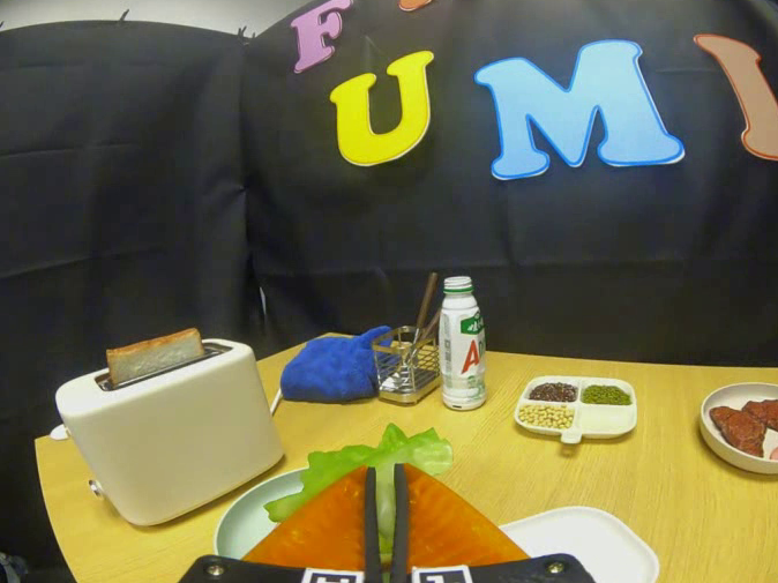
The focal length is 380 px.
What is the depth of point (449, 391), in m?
0.513
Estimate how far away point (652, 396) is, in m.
0.436
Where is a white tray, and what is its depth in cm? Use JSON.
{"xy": [601, 419], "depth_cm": 39.1}
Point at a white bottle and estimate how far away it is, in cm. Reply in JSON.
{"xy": [463, 330], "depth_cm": 48.2}
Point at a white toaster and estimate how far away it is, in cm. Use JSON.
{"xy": [171, 431], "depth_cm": 28.8}
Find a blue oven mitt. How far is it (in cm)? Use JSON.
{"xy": [329, 376], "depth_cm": 56.0}
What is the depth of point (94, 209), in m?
0.780
